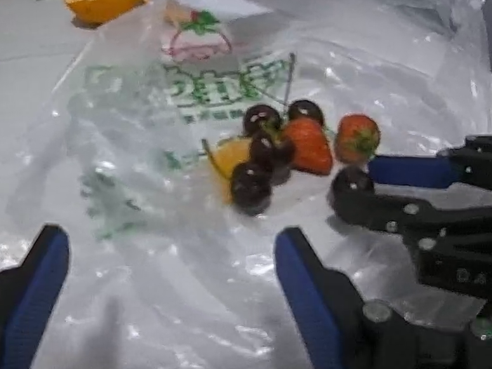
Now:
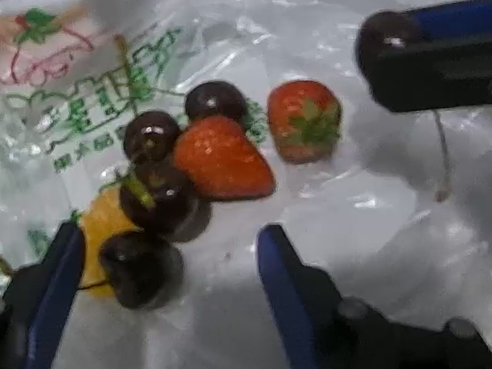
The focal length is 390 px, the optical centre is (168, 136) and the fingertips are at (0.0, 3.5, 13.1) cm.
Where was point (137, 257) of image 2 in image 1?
[259, 176]
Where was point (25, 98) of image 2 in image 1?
[165, 67]
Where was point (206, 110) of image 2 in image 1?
[302, 115]
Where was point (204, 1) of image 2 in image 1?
[309, 49]
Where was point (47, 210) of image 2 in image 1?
[177, 144]
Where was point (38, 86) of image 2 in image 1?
[177, 63]
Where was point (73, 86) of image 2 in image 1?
[200, 72]
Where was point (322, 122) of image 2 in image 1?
[369, 141]
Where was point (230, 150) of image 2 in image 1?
[316, 138]
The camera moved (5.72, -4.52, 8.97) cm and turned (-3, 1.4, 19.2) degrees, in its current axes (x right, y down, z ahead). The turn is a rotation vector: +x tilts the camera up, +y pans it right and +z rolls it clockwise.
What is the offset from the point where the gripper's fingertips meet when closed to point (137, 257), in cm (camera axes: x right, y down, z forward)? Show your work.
Match in image 1: (259, 176)
Lens distortion: small
Corrected for the turn = (259, 176) rotated by (3, -1.4, -19.2) degrees = (254, 125)
Shift in y = 125 - 257 = -132 px
Pixels from centre = 125 - 136 = -11 px
Depth = (focal length * move down - pixels from centre * move ahead) / shift = (390 * (-4.52) - (-11) * 8.97) / (-132) = (-1762.8 - (-98.67)) / (-132) = -1664.13 / (-132) = 12.6 cm
Right of the camera ≈ -1.1 cm
Down from the camera ≈ 4.1 cm
Offset = (right, down, depth) - fingertips = (-1.1, 4.1, 12.6) - (0.0, 3.5, 13.1) = (-1.1, 0.6, -0.5) cm
Between the fingers? yes
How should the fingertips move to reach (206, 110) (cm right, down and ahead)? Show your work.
Match in image 1: (302, 115)
Lens distortion: too large to triangulate
Depth ≈ 16.8 cm
Right of the camera = (x - centre x) * depth / focal length = (206 - 168) * 16.8 / 390 = 1.6 cm
Down from the camera = (y - centre y) * depth / focal length = (110 - 136) * 16.8 / 390 = -1.1 cm
Offset = (right, down, depth) - fingertips = (1.6, -1.1, 16.8) - (0.0, 3.5, 13.1) = (1.6, -4.6, 3.7) cm
Between the fingers? no
